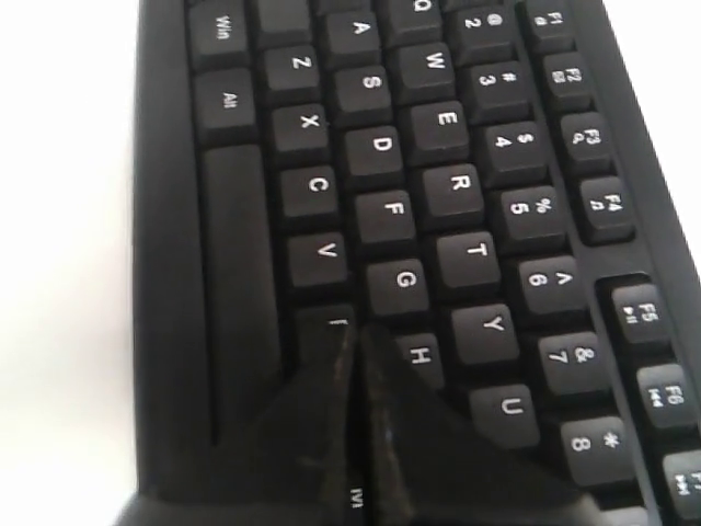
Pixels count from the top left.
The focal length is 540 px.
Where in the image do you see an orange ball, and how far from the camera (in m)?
not in frame
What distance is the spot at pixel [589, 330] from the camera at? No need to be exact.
0.13 m
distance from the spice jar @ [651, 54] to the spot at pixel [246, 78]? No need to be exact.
not in frame
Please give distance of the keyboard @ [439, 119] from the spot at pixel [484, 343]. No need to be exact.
0.06 m
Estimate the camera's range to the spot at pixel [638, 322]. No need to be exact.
0.13 m
